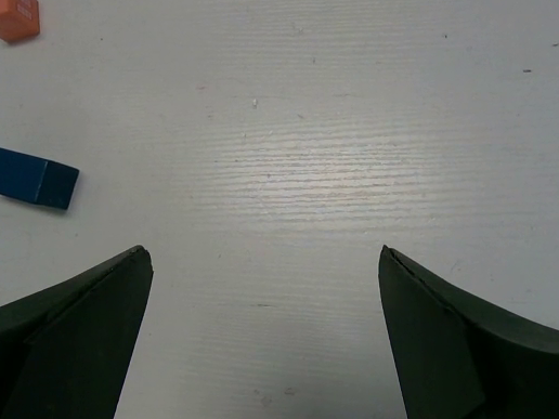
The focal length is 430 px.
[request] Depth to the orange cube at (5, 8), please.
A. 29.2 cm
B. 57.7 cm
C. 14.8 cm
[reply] A.
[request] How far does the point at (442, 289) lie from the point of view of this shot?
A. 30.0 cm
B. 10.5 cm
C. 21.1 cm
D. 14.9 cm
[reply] B.
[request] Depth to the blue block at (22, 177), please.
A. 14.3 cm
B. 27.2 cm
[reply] B.
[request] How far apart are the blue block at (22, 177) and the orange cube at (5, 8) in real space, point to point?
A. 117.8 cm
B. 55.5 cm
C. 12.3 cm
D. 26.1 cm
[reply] C.
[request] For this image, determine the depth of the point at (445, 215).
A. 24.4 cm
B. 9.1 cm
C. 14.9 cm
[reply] A.
